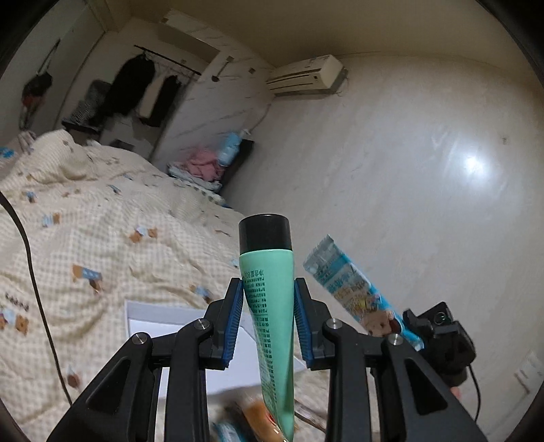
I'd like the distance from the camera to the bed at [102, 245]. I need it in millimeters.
345 mm
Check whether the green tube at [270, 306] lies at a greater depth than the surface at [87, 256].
No
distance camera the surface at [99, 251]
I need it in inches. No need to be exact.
13 in
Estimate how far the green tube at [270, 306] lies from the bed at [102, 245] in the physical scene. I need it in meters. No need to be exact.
0.43 m
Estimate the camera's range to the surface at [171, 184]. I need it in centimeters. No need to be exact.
96 cm
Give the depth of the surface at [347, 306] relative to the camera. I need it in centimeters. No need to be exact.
16 cm
